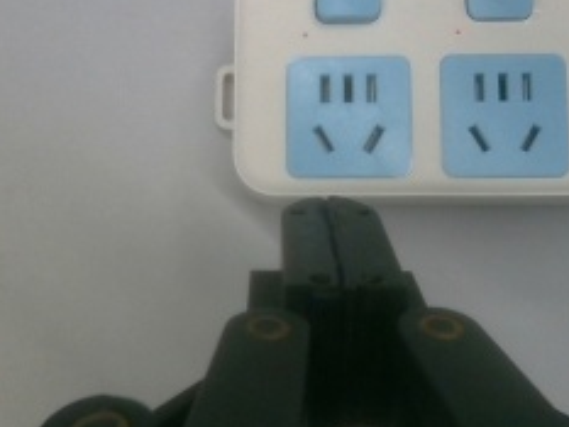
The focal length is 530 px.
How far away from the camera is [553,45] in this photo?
5.71 inches

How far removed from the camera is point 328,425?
0.08 meters

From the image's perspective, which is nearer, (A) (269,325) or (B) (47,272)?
(A) (269,325)

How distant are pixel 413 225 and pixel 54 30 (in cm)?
14.0

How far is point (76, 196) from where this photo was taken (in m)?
0.18

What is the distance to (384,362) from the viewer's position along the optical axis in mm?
81

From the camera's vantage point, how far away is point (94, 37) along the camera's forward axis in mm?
182

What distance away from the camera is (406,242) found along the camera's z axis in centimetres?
17.4

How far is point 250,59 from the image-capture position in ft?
0.49

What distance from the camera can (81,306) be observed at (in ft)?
0.58

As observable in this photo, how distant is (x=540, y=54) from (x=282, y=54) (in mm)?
71

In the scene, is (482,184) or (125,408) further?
(482,184)

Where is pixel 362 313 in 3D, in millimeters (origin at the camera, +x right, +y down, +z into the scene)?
(12, 15, 81)

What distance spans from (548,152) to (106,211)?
136mm

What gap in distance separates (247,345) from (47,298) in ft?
0.43

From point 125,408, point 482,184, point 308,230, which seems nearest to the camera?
point 125,408

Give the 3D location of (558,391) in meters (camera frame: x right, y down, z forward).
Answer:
(0.086, 0.056, 0.169)
